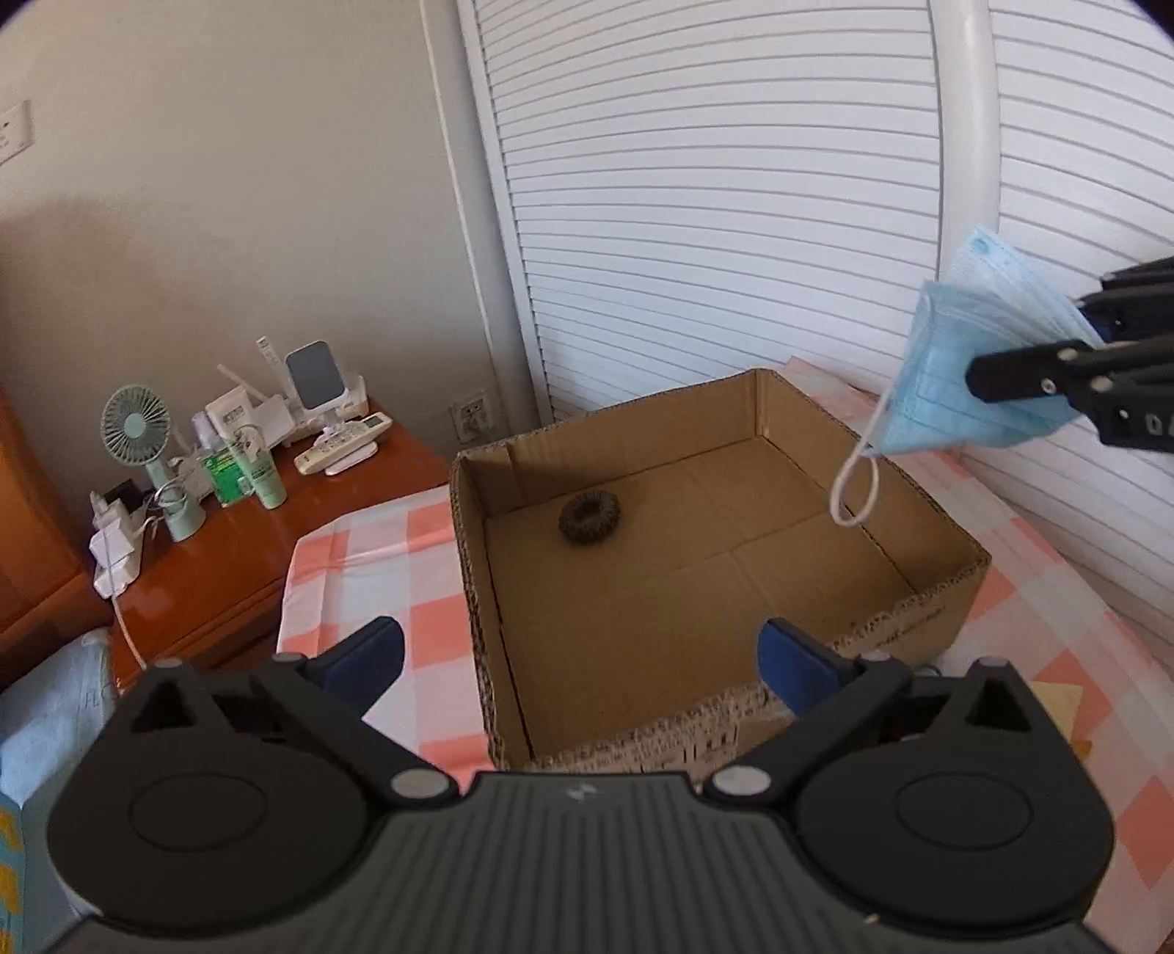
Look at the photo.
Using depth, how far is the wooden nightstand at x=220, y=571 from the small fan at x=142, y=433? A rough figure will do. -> Estimated: 219 millimeters.
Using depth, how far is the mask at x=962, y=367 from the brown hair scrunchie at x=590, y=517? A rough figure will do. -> Estimated: 265 millimeters.
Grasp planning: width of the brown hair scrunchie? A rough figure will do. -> Around 46 millimeters across.
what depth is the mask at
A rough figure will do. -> About 168 millimeters.
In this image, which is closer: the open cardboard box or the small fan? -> The nearer one is the open cardboard box.
